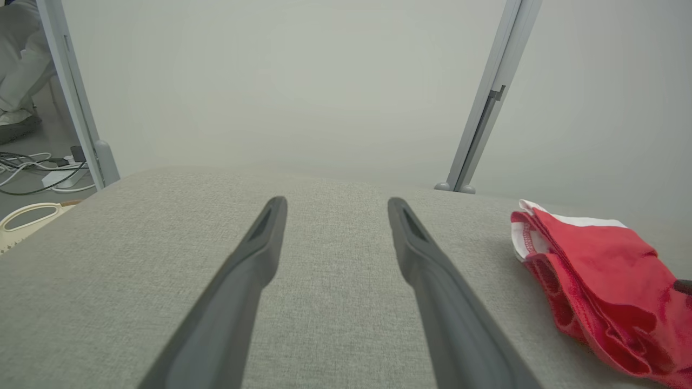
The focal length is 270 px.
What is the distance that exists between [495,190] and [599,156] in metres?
0.26

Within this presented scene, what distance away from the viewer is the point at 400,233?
0.09 meters

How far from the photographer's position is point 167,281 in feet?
0.72

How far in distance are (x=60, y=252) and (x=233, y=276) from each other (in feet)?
1.00

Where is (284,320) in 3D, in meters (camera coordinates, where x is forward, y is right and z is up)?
(0.198, -0.046, -0.104)

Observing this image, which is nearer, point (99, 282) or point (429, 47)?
point (99, 282)

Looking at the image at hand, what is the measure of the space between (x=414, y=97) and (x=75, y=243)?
0.64 metres

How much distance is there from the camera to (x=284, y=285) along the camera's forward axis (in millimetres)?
226

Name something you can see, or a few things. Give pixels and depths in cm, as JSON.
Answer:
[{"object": "red shorts", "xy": [590, 269], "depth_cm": 20.5}]

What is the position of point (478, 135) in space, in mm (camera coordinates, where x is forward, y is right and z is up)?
(679, 337, 121)

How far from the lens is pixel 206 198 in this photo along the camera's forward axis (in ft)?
1.11

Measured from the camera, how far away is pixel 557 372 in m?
0.18

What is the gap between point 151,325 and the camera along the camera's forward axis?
0.19 m

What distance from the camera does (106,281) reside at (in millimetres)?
216

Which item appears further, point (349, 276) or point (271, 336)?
point (349, 276)

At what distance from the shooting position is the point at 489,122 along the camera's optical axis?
653 mm

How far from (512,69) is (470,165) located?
0.806 ft

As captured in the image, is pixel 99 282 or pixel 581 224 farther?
pixel 581 224
